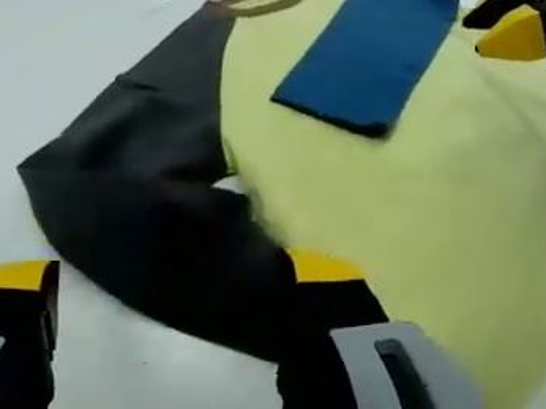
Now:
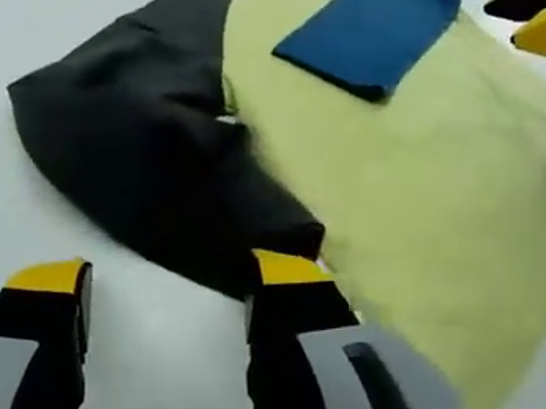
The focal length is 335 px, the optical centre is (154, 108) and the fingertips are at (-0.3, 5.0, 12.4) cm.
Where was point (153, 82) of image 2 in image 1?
[154, 152]
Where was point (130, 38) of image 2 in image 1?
[128, 102]
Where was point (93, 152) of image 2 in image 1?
[106, 234]
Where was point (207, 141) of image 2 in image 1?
[208, 215]
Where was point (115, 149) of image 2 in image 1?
[126, 230]
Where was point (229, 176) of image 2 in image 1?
[235, 245]
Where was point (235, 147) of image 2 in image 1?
[238, 216]
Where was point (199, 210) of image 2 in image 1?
[211, 280]
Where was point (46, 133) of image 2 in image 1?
[59, 215]
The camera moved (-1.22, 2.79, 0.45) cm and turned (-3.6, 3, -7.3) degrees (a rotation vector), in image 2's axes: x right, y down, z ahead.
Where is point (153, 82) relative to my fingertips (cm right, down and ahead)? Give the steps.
Same point in image 1: (154, 152)
Lens distortion: small
With the camera's turn undone = (154, 152) rotated by (3.6, -3, 7.3) degrees = (132, 129)
Parallax in y = 129 - 82 = 47 px
Pixels from centre = 129 - 108 = 21 px
Depth = (focal length × move down - pixels from centre × move ahead) / parallax = (335 × 2.79 - 21 × 0.45) / 47 = (934.65 - 9.45) / 47 = 925.2 / 47 = 19.7 cm
Right of the camera = (x - centre x) × depth / focal length = (153 - 154) × 19.7 / 335 = -0.1 cm
Down from the camera = (y - centre y) × depth / focal length = (82 - 108) × 19.7 / 335 = -1.5 cm
From the fingertips = (right, down, depth) - fingertips = (-0.1, -1.5, 19.7) - (-0.3, 5.0, 12.4) = (0.2, -6.5, 7.3) cm
Would closing now pinch that exact spot? no
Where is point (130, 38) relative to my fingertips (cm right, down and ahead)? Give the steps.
Same point in image 1: (128, 102)
Lens distortion: small
With the camera's turn undone = (128, 102) rotated by (3.6, -3, 7.3) degrees = (113, 76)
Parallax in y = 76 - 38 = 38 px
Pixels from centre = 76 - 108 = -32 px
Depth = (focal length × move down - pixels from centre × move ahead) / parallax = (335 × 2.79 - (-32) × 0.45) / 38 = (934.65 - (-14.4)) / 38 = 949.05 / 38 = 25.0 cm
Right of the camera = (x - centre x) × depth / focal length = (130 - 154) × 25.0 / 335 = -1.8 cm
Down from the camera = (y - centre y) × depth / focal length = (38 - 108) × 25.0 / 335 = -5.2 cm
From the fingertips = (right, down, depth) - fingertips = (-1.8, -5.2, 25.0) - (-0.3, 5.0, 12.4) = (-1.5, -10.2, 12.6) cm
Would closing now pinch that exact spot? no
